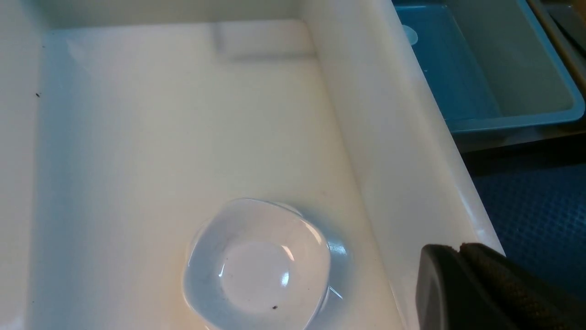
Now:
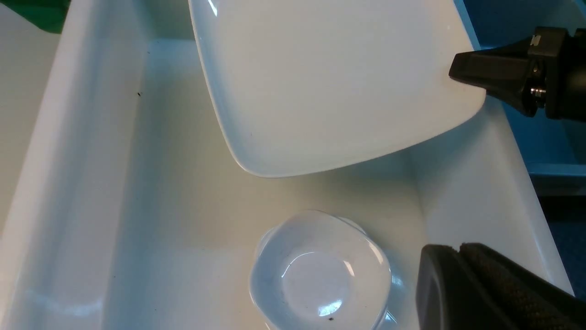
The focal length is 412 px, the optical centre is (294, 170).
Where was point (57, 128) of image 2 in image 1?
out of view
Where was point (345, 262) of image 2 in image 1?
[283, 247]
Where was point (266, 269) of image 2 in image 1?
[200, 268]
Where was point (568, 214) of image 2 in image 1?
[497, 167]
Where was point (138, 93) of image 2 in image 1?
[36, 94]
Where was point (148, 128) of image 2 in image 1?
[52, 131]
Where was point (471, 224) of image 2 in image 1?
[401, 193]
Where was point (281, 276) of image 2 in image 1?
[218, 273]
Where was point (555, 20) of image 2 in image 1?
out of view
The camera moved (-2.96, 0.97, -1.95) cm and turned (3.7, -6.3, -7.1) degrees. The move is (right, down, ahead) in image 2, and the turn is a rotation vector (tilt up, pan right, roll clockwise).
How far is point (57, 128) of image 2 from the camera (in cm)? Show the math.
In image 1: out of view, so can't triangulate
Depth ≈ 32.1 cm
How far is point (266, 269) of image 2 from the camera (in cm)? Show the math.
In image 1: (200, 268)
Lens distortion: small
Corrected for the turn = (200, 268) rotated by (-3.7, 6.3, 7.1) degrees = (233, 285)
Shift in x = 233 − 266 = -33 px
Pixels from centre = 233 − 294 = -61 px
Depth = (focal length × move right − pixels from centre × move ahead) ÷ shift = (412 × (-2.96) − (-61) × (-1.95)) ÷ (-33) = (-1219.52 − 118.95) ÷ (-33) = -1338.47 ÷ (-33) = 40.6 cm
